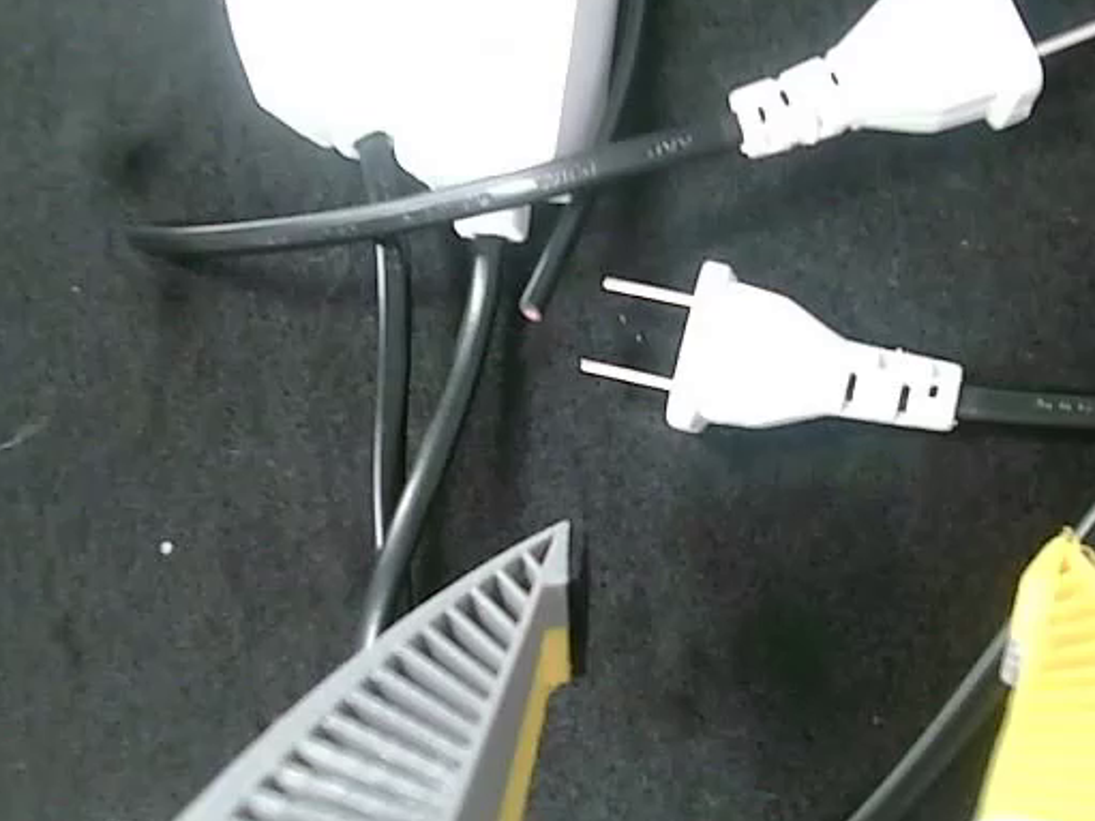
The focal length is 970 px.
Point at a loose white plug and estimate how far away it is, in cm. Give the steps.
Position in the image: (793, 359)
Edge pixels: (772, 292), (772, 427)
Size in the image = 427 - 292 = 135 px
Physical size ≈ 1.9 cm
Depth = focal length · physical size / size in the image = 970 · 1.9 / 135 = 13.7 cm
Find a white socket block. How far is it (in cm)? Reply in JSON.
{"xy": [416, 9], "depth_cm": 15.2}
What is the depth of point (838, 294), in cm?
14.4
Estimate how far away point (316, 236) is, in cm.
16.3
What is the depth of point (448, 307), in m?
0.166
